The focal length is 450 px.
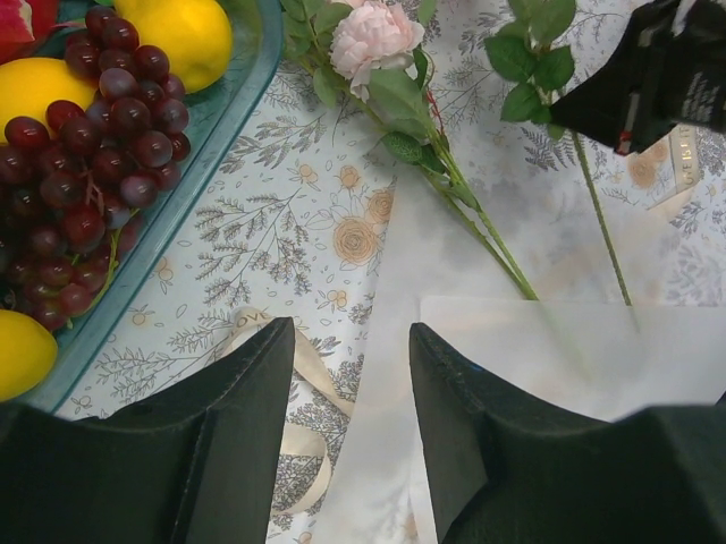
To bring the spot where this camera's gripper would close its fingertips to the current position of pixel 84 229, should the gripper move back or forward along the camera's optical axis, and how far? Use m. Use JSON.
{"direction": "forward", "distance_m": 0.086}

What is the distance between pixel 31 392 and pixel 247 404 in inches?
8.86

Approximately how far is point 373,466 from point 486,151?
12.22 inches

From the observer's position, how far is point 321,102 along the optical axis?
384 mm

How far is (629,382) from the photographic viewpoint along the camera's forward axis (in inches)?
18.23

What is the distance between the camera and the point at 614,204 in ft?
1.600

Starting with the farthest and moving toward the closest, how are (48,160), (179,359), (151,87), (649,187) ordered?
(649,187)
(179,359)
(151,87)
(48,160)

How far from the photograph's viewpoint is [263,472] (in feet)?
0.346

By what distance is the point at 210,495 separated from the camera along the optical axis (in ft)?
0.220

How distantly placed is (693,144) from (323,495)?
58.6 cm

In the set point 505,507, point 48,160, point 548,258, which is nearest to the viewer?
point 505,507

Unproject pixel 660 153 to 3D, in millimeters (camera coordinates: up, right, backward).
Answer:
(145, 363, -521)

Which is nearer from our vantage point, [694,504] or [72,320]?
[694,504]

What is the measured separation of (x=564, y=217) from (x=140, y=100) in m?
0.403

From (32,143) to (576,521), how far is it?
11.49 inches

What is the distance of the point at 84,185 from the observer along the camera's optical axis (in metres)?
0.243

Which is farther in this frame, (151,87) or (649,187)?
(649,187)

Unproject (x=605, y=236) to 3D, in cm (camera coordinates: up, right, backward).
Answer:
(4.3, 27.0, -47.5)

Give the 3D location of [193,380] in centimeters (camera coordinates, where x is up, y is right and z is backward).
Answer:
(-2.2, -3.3, -9.2)

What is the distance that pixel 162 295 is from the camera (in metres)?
0.328

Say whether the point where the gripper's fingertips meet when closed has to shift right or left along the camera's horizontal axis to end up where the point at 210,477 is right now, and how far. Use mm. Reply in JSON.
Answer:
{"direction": "left", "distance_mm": 20}

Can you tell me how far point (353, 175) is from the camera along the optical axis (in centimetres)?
38.8

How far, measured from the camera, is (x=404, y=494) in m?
0.375

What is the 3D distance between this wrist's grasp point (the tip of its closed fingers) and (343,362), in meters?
0.226

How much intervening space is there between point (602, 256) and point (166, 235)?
1.426 ft

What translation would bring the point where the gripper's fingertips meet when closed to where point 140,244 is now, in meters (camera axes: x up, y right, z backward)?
(0.036, -0.119, -0.099)

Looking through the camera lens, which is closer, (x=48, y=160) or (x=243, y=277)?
(x=48, y=160)
